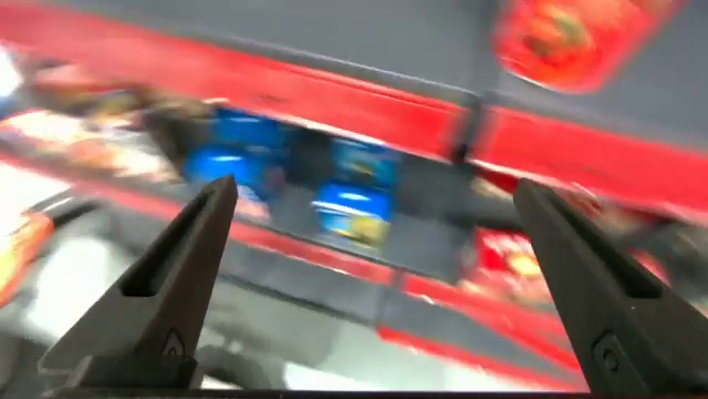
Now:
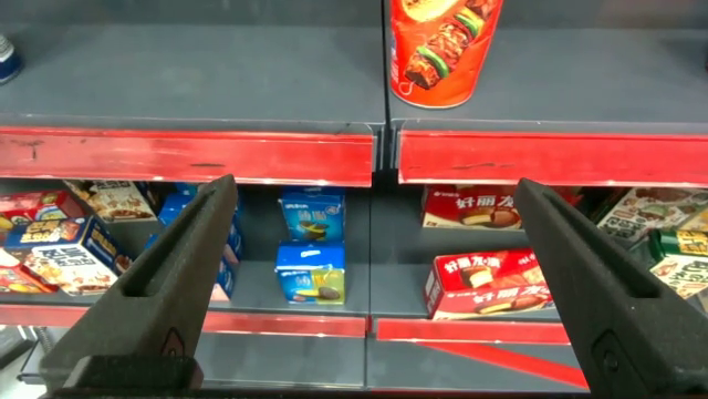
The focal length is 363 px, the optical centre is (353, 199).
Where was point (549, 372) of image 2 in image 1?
[559, 359]
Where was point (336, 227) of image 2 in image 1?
[387, 173]
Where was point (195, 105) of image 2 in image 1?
[263, 25]
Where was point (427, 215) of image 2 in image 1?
[483, 181]
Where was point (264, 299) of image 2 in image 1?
[299, 226]
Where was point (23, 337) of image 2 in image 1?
[86, 200]
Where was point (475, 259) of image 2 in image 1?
[518, 241]
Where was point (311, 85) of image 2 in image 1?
[397, 25]
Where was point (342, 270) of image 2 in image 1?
[378, 220]
